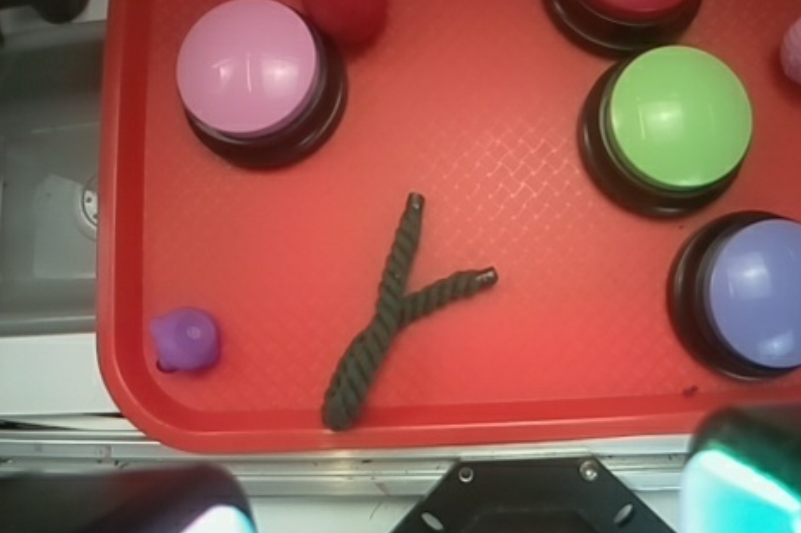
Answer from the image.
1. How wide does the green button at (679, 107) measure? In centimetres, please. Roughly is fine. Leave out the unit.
7
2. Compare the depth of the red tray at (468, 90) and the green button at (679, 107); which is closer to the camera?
green button
